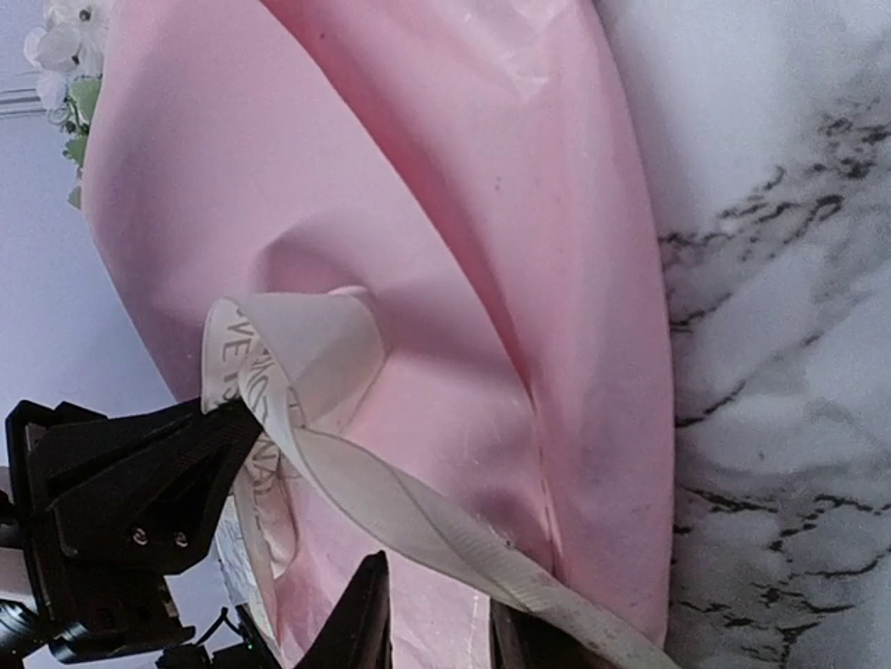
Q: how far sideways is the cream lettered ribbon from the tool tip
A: Something like 1.2 inches to the left.
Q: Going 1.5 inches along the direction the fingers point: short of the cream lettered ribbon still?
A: No
